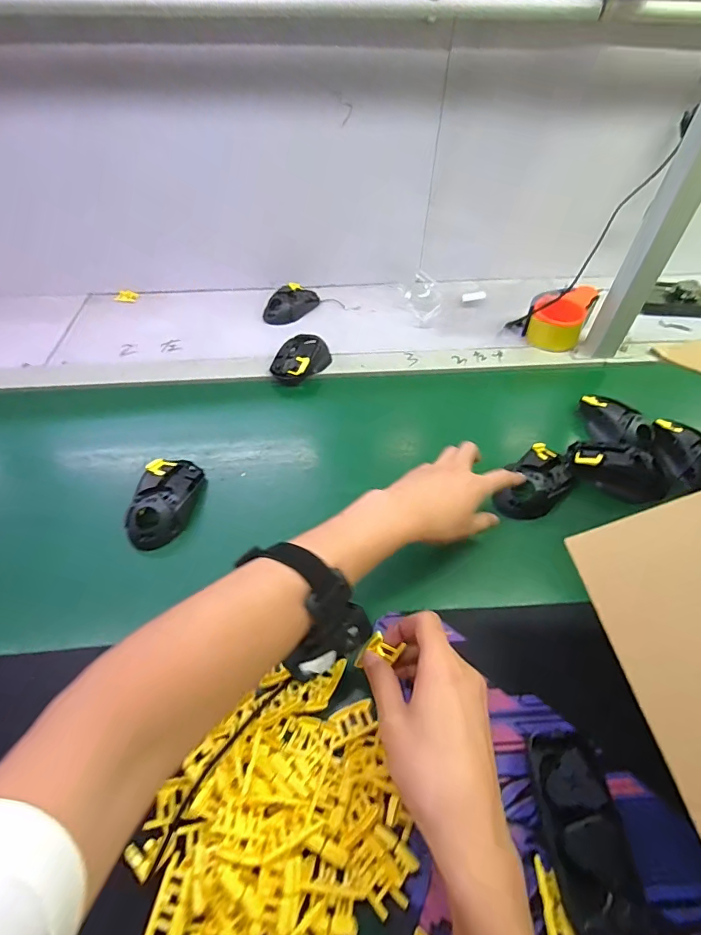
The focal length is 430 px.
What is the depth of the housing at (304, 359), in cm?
67.5
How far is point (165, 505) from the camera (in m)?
0.48
